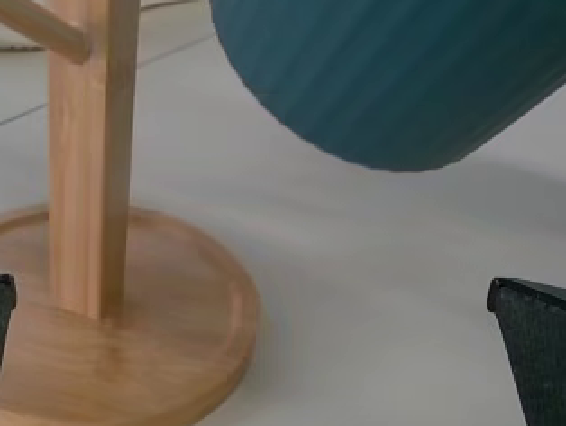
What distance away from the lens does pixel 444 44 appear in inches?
4.82

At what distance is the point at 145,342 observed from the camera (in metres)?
0.242

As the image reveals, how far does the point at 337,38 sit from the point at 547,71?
3.6 centimetres

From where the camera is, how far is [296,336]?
0.273 metres

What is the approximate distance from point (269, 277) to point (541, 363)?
0.690ft

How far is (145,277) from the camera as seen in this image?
0.271m

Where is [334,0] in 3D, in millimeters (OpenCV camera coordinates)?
(9, -36, 125)

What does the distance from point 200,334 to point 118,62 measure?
0.328 feet

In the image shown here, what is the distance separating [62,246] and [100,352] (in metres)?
0.038

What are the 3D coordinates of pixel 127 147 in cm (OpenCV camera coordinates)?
(-5.0, -2.1, 22.6)

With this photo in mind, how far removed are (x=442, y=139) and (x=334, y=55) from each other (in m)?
0.029

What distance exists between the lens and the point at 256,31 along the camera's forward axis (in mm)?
142

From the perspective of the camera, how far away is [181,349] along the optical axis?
9.55 inches

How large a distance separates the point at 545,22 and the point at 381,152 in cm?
4.2

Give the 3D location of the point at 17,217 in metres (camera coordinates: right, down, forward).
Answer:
(-0.108, 0.002, 0.281)

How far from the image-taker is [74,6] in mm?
193

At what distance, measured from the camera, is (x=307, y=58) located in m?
0.137

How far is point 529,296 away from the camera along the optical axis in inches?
3.86
